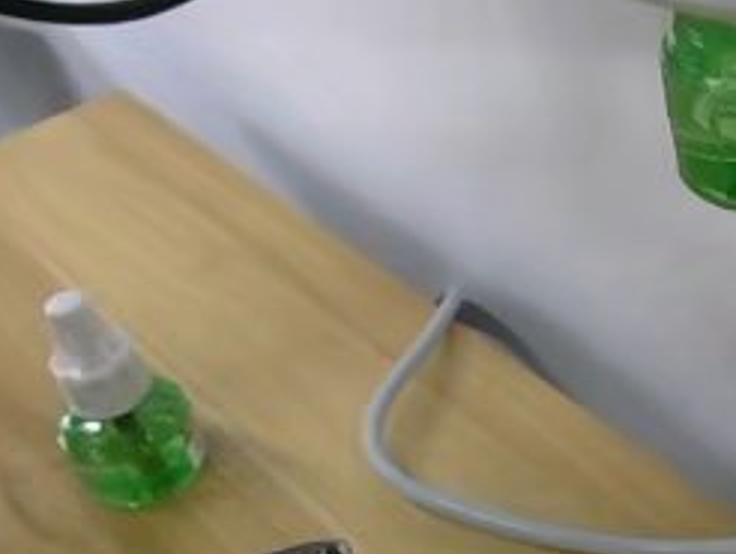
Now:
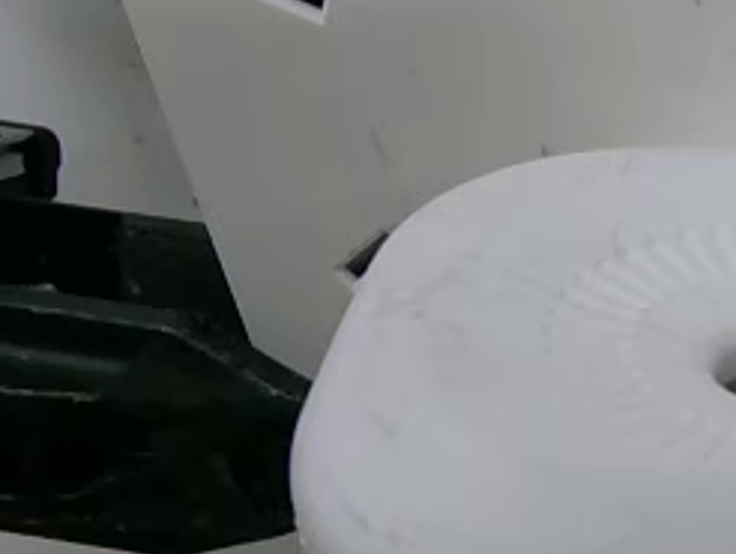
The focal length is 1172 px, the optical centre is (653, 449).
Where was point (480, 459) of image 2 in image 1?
out of view
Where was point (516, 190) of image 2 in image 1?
out of view
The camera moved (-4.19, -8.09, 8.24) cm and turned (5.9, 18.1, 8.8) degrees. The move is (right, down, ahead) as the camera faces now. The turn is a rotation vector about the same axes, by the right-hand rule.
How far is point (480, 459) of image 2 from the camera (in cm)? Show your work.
Same point in image 1: out of view, so can't triangulate
Depth by eye ≈ 6.0 cm
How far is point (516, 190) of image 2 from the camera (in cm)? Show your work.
Same point in image 1: out of view, so can't triangulate
Depth by eye ≈ 8.2 cm
